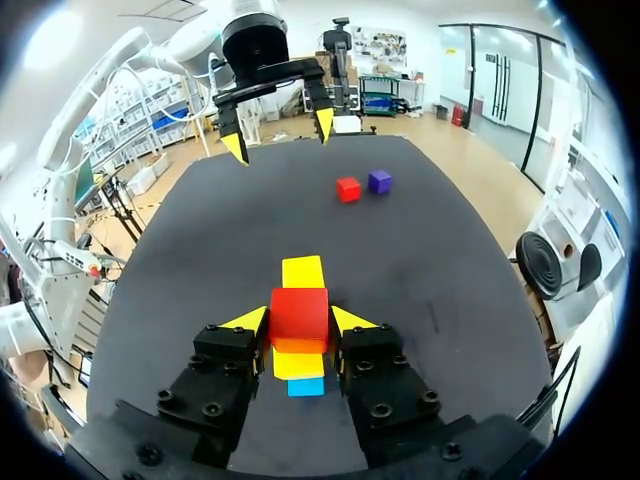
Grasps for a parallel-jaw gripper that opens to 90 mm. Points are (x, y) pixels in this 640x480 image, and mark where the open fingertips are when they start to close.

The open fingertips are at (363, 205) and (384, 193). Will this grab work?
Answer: No

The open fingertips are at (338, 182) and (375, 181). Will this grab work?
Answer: No

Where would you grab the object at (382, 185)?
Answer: [[365, 185], [393, 186]]

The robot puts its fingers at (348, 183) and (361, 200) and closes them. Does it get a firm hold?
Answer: Yes

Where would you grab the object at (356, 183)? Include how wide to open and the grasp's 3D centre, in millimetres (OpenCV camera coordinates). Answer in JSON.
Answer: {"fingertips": [[334, 196], [361, 189]], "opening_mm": 53, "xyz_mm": [72, -69, 358]}

